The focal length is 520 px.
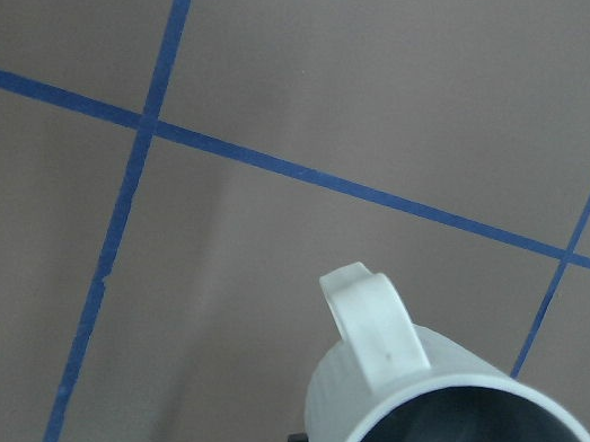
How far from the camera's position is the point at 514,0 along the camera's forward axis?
0.389 metres

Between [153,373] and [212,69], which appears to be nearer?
[212,69]

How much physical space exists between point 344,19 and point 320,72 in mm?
38

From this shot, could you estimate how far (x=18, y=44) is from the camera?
28.3 cm

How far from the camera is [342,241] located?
39.3 centimetres

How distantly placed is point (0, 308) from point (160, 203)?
11.4 centimetres

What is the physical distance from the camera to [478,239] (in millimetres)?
441

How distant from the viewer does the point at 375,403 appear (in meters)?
0.149

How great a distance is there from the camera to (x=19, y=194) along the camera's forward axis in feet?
0.998

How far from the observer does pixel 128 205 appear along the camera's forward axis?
12.91 inches

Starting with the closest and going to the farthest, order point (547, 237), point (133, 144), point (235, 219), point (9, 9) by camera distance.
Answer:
point (9, 9) < point (133, 144) < point (235, 219) < point (547, 237)

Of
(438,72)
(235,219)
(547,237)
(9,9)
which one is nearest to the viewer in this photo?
(9,9)

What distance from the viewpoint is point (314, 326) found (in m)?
0.405

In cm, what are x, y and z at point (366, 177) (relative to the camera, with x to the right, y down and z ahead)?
(5.2, -3.2, 38.5)

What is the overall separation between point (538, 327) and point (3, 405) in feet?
1.472

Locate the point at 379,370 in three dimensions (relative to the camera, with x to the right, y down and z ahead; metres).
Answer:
(0.025, 0.044, 0.153)

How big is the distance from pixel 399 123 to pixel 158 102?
6.77 inches

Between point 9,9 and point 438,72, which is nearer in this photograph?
point 9,9

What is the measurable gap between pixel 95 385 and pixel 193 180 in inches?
6.02

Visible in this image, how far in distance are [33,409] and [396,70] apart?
0.335 meters

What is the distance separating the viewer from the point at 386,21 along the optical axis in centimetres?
35.7

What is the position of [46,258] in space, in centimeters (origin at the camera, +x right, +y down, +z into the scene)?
(-15.1, 2.3, 31.9)

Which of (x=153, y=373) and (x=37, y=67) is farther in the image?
(x=153, y=373)
